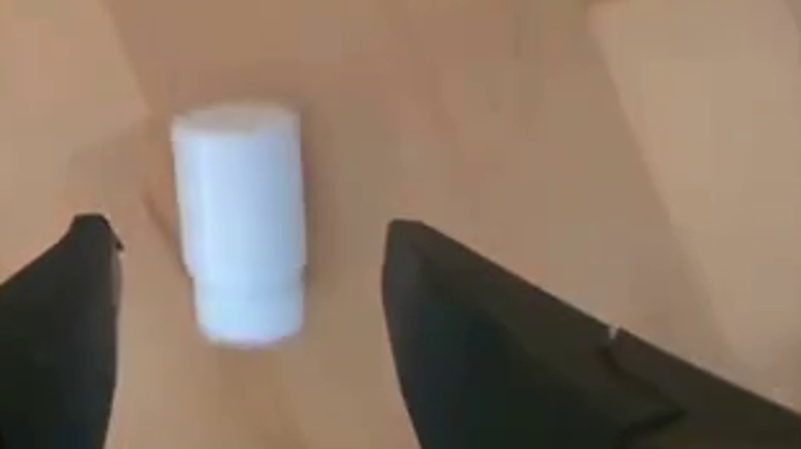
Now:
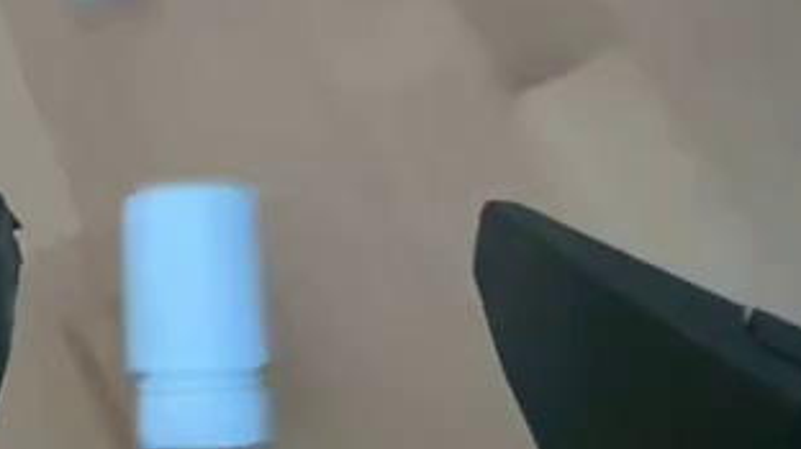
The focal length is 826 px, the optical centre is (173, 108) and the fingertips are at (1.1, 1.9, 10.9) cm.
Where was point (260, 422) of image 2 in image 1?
[298, 314]
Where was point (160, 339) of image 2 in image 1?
[213, 258]
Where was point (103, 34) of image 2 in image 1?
out of view
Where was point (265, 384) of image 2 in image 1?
[303, 282]
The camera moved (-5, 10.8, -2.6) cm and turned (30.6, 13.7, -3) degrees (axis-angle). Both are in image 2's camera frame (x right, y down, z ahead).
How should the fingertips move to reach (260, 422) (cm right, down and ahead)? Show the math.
Match in image 1: (298, 314)
Lens distortion: small
With the camera's turn undone = (298, 314) rotated by (-30.6, -13.7, 3) degrees = (73, 923)
Disparity in y = 923 - 422 = 501 px
Pixels from centre = 923 - 108 = 815 px
Depth = (focal length * move down - pixels from centre * move ahead) / disparity = (826 * 10.8 - 815 * (-2.6)) / 501 = (8920.8 - (-2119)) / 501 = 11039.8 / 501 = 22.0 cm
Right of the camera = (x - centre x) * depth / focal length = (260 - 173) * 22.0 / 826 = 2.3 cm
Down from the camera = (y - centre y) * depth / focal length = (422 - 108) * 22.0 / 826 = 8.4 cm
From the fingertips = (right, down, depth) - fingertips = (2.3, 8.4, 22.0) - (1.1, 1.9, 10.9) = (1.2, 6.5, 11.1) cm
Would the fingertips close on that exact spot? no
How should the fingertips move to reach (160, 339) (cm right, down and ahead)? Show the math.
Match in image 1: (213, 258)
Lens distortion: small
With the camera's turn undone = (213, 258) rotated by (-30.6, -13.7, 3) degrees = (-36, 833)
Disparity in y = 833 - 339 = 494 px
Pixels from centre = 833 - 108 = 725 px
Depth = (focal length * move down - pixels from centre * move ahead) / disparity = (826 * 10.8 - 725 * (-2.6)) / 494 = (8920.8 - (-1885)) / 494 = 10805.8 / 494 = 21.9 cm
Right of the camera = (x - centre x) * depth / focal length = (160 - 173) * 21.9 / 826 = -0.3 cm
Down from the camera = (y - centre y) * depth / focal length = (339 - 108) * 21.9 / 826 = 6.1 cm
From the fingertips = (right, down, depth) - fingertips = (-0.3, 6.1, 21.9) - (1.1, 1.9, 10.9) = (-1.4, 4.2, 11.0) cm
Would the fingertips close on that exact spot? no
